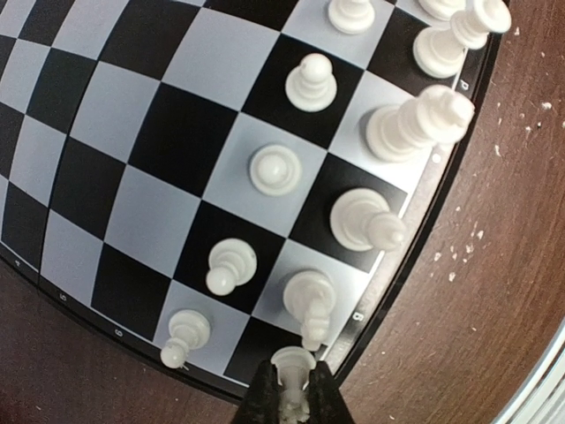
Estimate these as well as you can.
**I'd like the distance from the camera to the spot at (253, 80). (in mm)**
The spot at (253, 80) sits about 91 mm away.

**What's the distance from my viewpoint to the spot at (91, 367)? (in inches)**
Approximately 5.0 in.

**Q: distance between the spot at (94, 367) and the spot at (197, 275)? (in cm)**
My estimate is 10.2 cm.

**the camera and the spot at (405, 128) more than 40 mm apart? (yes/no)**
Yes

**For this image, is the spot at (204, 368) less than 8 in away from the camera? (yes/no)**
Yes

